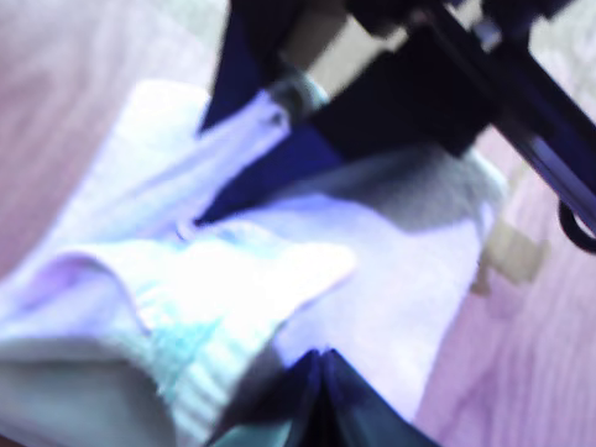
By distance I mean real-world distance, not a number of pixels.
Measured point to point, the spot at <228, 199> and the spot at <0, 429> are 3.3 inches apart.
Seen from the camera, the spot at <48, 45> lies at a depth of 8.9 inches.
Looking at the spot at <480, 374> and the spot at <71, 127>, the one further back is the spot at <71, 127>.
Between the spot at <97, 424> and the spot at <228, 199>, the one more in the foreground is the spot at <97, 424>.
